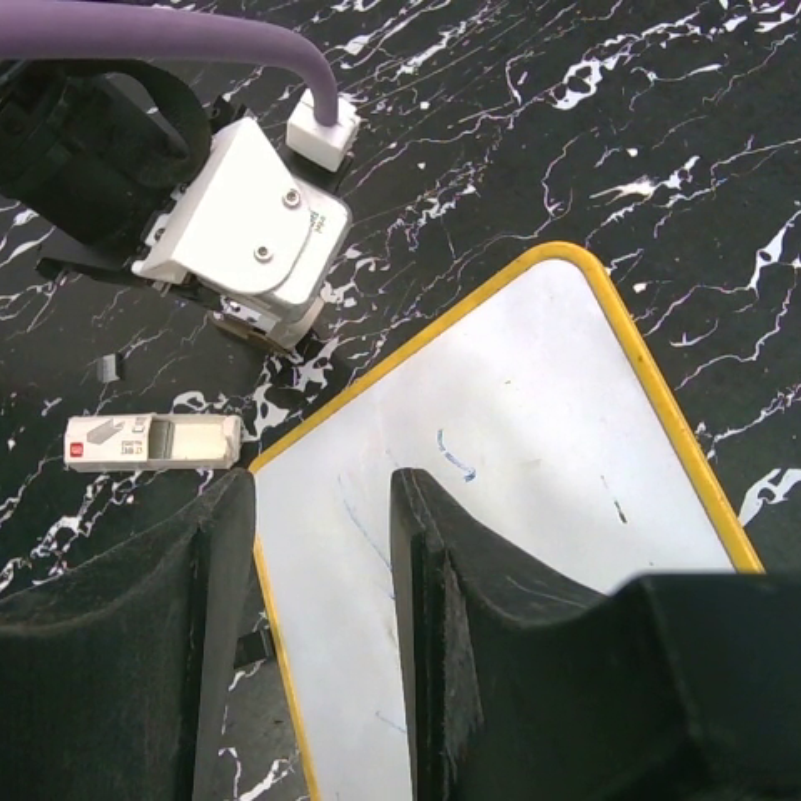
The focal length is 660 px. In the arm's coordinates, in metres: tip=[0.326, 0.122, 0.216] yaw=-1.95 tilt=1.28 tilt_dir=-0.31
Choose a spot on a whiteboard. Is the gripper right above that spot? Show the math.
Whiteboard: pixel (518, 401)
Where the gripper would land: (426, 587)
Gap right in the picture ≈ 0.049 m
Gap up in the picture ≈ 0.047 m
Picture right, in the arm's axes = (cos(yaw), sin(yaw)) = (cos(-1.95), sin(-1.95)) = (-0.370, -0.929)
Picture up, in the arm's axes = (-sin(yaw), cos(yaw)) = (0.929, -0.370)
Move = gap right × picture right + gap up × picture up = 0.049 × (-0.370, -0.929) + 0.047 × (0.929, -0.370) = (0.026, -0.063) m
New position = tip + move = (0.326, 0.122) + (0.026, -0.063) = (0.352, 0.059) m
Distance to move = √(0.026² + (-0.063)²) = 0.068 m
Lined up (within 0.02 m)? 0.068 ≥ 0.02, so no
